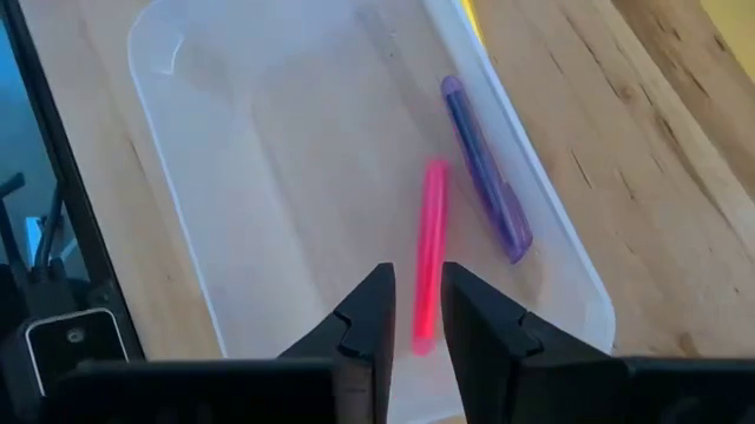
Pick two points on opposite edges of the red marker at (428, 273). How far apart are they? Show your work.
True span ≈ 9.3 cm
Edge pixels: (422, 355), (437, 160)
Span in the image = √((437 − 422)² + (355 − 160)²) = 196 px
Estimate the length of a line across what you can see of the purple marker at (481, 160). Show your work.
True span ≈ 8.9 cm
Edge pixels: (444, 79), (524, 254)
Span in the image = √((524 − 444)² + (254 − 79)²) = 192 px
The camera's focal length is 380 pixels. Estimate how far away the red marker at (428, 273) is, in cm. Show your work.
Distance from the camera = focal length × true span ÷ span in the image = 380 × 9.3 ÷ 196 = 18.0 cm
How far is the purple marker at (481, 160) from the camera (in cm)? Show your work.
Distance from the camera = focal length × true span ÷ span in the image = 380 × 8.9 ÷ 192 = 17.6 cm
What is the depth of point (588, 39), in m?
0.166
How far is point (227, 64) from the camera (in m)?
0.201
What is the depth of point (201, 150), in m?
0.175
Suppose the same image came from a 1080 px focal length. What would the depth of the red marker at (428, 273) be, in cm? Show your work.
Distance from the camera = focal length × true span ÷ span in the image = 1080 × 9.3 ÷ 196 = 51.2 cm
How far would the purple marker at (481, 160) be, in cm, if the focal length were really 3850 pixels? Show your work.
Distance from the camera = focal length × true span ÷ span in the image = 3850 × 8.9 ÷ 192 = 178.5 cm
